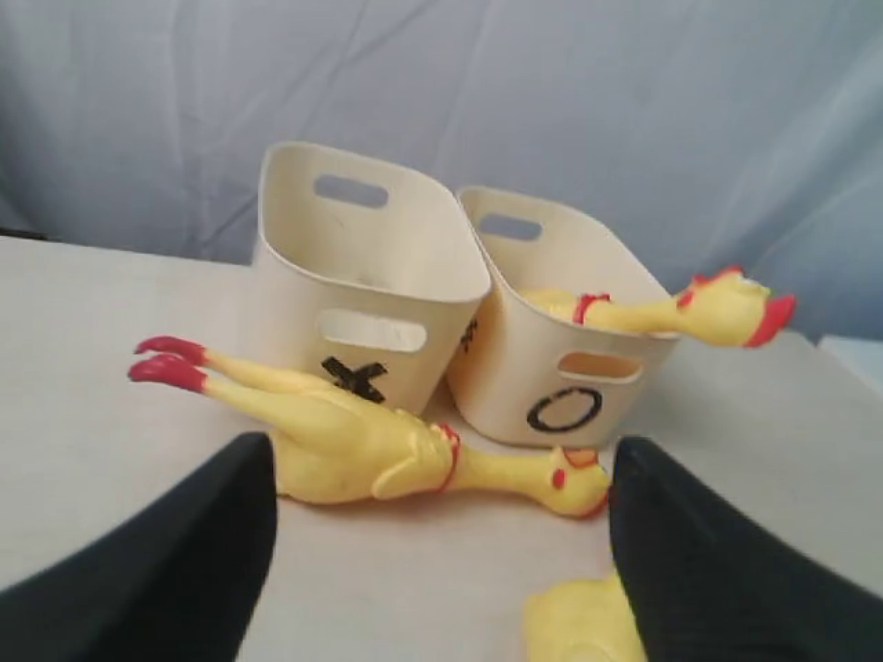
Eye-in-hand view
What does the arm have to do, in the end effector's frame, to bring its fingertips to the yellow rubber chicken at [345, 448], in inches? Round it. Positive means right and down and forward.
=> -2, 7, 11
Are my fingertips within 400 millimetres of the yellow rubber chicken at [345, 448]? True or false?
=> True
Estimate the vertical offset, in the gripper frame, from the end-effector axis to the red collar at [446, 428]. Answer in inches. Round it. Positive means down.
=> 8
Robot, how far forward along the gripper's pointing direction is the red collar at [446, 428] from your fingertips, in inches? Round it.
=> 13
